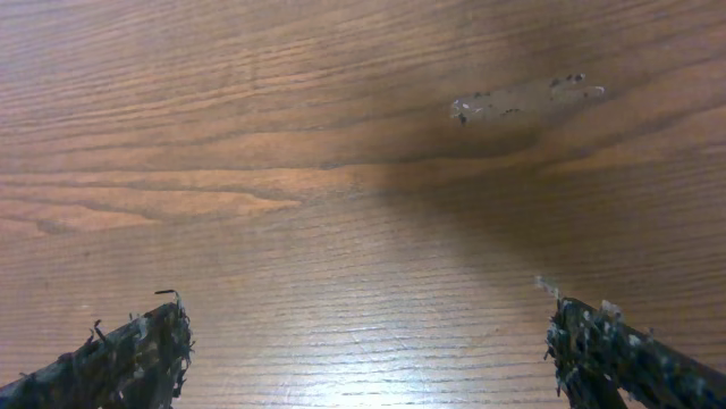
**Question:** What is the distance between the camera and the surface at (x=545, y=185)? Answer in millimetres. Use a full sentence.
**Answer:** From the viewpoint of this photo, the surface at (x=545, y=185) is 198 mm away.

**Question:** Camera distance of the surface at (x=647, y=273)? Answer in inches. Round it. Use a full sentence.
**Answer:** The estimated depth of the surface at (x=647, y=273) from the camera is 7 in.

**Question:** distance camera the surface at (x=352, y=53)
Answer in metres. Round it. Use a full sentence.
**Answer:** Along the camera's viewing axis, the surface at (x=352, y=53) is 0.24 m out.

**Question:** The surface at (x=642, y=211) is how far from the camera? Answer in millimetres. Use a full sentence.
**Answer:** The surface at (x=642, y=211) is at a depth of 185 mm.

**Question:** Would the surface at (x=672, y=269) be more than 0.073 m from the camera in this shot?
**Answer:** Yes

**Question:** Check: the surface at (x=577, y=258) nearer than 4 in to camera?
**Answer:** No

